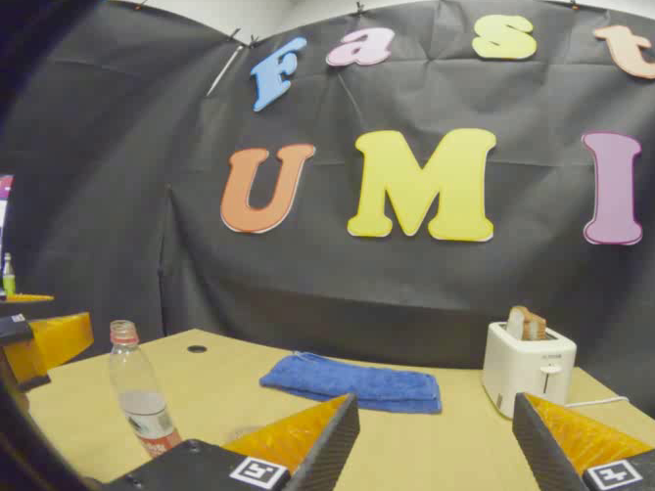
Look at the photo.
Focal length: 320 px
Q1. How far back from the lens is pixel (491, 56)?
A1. 604 millimeters

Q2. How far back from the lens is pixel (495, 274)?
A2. 553 millimeters

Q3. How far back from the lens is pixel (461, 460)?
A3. 293 millimeters

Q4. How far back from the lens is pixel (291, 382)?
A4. 545 millimeters

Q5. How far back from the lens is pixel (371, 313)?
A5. 674 millimeters

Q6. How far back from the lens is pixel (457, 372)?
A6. 593 millimeters

